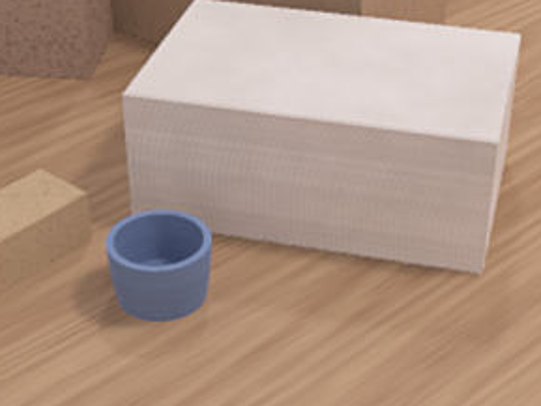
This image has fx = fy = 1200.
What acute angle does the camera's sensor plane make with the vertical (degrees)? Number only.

34

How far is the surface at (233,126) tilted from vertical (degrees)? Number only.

0

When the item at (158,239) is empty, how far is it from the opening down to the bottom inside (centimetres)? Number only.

1.7

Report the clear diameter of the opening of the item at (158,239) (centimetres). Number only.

2.9

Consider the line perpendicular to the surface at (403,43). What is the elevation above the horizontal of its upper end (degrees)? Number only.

90

